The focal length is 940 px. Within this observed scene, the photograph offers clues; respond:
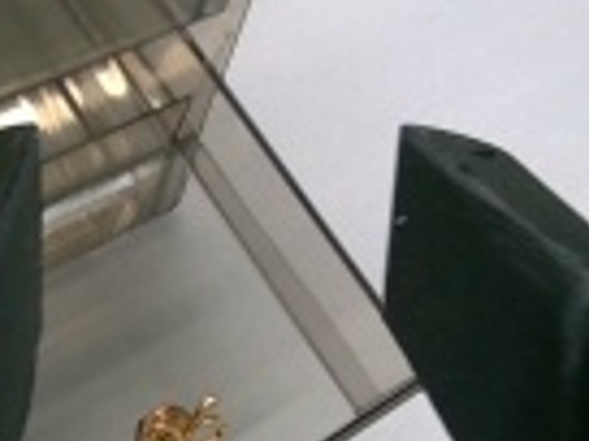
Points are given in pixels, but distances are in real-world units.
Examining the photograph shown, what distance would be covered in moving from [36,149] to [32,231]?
0.013 metres

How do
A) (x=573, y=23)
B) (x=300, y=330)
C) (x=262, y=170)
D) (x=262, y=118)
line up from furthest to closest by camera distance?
(x=573, y=23)
(x=262, y=118)
(x=300, y=330)
(x=262, y=170)

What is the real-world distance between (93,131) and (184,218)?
0.061 metres

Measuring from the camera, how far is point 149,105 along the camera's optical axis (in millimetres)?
166

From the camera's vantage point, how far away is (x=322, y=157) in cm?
24.3

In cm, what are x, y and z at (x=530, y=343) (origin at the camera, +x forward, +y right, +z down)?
(8.9, 2.1, 1.1)

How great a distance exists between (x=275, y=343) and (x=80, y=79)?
8.8 centimetres

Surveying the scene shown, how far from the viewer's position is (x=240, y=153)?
0.552 ft

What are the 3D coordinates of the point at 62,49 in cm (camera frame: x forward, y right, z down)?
(13.8, -3.5, -2.6)

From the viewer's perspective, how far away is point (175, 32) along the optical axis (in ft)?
0.502

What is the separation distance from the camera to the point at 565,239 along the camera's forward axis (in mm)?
89

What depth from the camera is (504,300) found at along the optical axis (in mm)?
92

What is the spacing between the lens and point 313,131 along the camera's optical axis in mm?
246

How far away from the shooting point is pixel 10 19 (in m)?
0.125

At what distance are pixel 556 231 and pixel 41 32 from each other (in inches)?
3.07

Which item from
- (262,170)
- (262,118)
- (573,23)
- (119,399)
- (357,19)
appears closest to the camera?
(262,170)

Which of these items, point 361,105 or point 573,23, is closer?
point 361,105

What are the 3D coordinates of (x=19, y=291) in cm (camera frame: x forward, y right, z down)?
(8.9, -2.7, 0.7)

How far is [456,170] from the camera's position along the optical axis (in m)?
0.101

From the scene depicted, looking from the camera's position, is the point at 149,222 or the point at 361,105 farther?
the point at 361,105

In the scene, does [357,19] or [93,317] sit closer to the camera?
[93,317]
